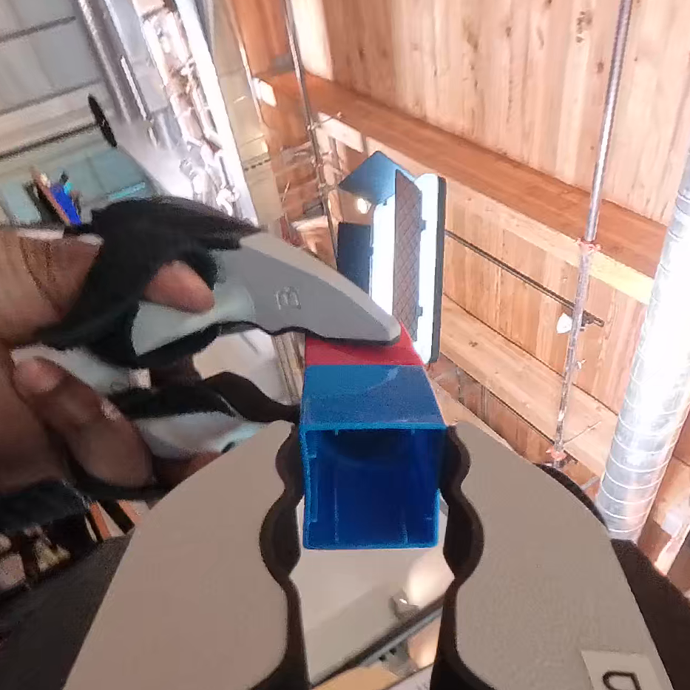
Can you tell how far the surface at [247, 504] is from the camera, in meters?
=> roughly 0.10 m
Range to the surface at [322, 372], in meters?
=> roughly 0.15 m
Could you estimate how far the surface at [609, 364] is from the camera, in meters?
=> roughly 3.53 m
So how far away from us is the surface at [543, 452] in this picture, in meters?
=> roughly 4.32 m
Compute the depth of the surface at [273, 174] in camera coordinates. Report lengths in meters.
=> roughly 5.40 m
